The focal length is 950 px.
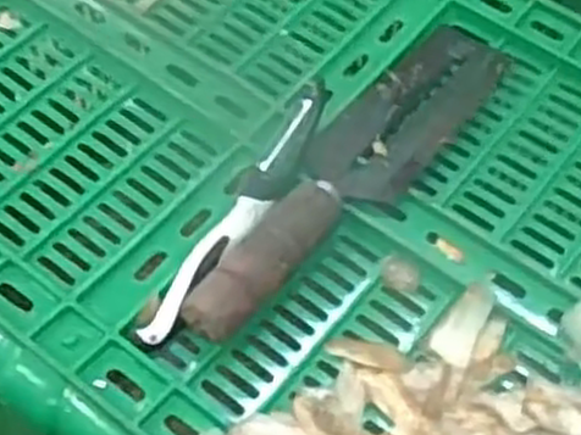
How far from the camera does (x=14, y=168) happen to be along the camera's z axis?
0.532 metres

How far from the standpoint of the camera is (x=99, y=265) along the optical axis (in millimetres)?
497

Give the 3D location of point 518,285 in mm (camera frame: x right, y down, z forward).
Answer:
(118, 35, 484)

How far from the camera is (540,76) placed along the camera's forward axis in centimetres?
55.1

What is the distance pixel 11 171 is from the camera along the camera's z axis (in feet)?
1.744

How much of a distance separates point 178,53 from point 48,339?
0.191m

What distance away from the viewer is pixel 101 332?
0.471 metres

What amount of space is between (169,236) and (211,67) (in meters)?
0.114

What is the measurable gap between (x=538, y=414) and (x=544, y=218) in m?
0.122

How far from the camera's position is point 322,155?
51.7 centimetres

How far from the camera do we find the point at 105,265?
49.7 cm

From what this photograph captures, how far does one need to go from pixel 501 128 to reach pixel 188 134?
6.95 inches

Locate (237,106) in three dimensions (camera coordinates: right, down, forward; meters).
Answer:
(-0.029, -0.062, 0.545)

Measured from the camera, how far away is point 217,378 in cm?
46.7

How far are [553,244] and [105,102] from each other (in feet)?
0.867

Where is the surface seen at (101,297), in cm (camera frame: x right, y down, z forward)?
(-9.4, 4.1, 48.4)

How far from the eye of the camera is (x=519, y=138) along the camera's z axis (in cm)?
53.4
